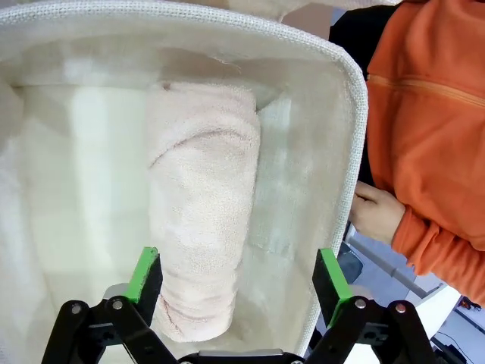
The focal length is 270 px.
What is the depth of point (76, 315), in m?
0.080
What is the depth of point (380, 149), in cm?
37.7
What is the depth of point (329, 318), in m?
0.106
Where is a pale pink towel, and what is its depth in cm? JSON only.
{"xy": [201, 205], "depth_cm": 15.9}
